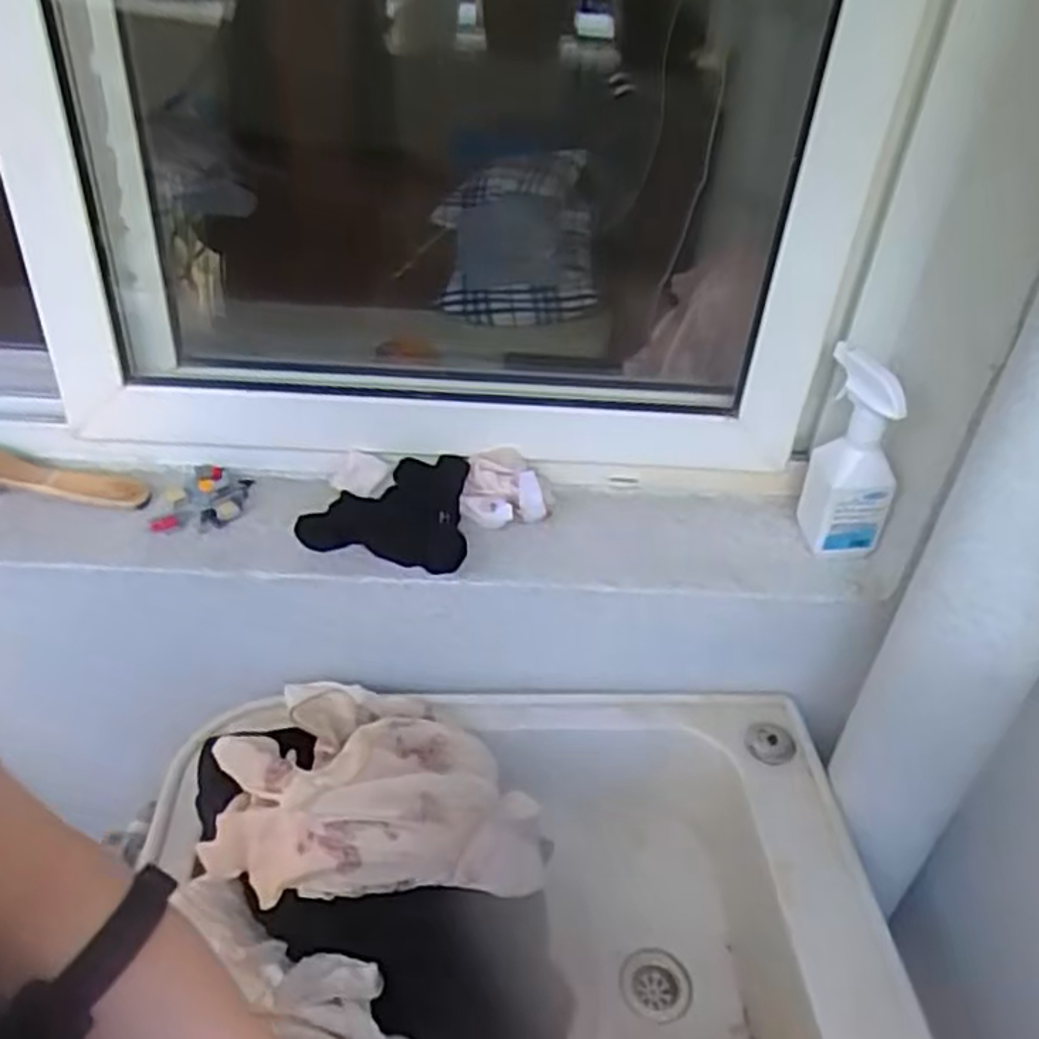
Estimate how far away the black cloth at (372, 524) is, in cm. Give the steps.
Opposite edges: (294, 534), (464, 535)
Real span ≈ 16.1 cm
Span in the image = √((464 - 294)² + (535 - 534)²) = 170 px
Focal length ≈ 880 px
Depth = focal length · real span / span in the image = 880 · 16.1 / 170 = 83.3 cm
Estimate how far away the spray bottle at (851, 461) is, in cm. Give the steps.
Opposite edges: (873, 357), (826, 555)
Real span ≈ 18.7 cm
Span in the image = √((873 - 826)² + (555 - 357)²) = 204 px
Depth = focal length · real span / span in the image = 880 · 18.7 / 204 = 80.7 cm
